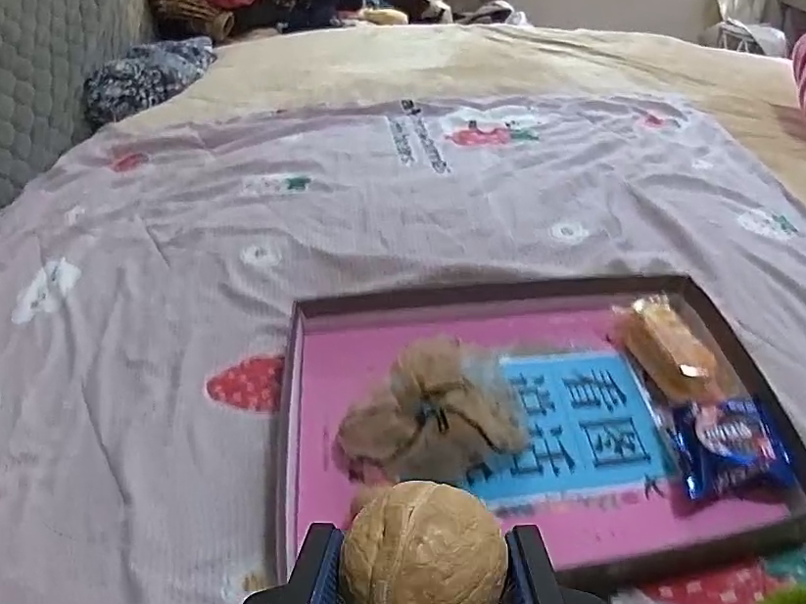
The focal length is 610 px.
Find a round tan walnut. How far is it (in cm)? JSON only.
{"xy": [425, 564], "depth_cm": 10.2}
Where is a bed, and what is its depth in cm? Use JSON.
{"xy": [635, 68], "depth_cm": 107.8}
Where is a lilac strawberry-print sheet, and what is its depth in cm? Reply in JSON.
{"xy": [125, 322], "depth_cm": 44.6}
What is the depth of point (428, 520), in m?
0.107
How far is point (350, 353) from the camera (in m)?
0.419
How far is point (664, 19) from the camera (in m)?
2.367
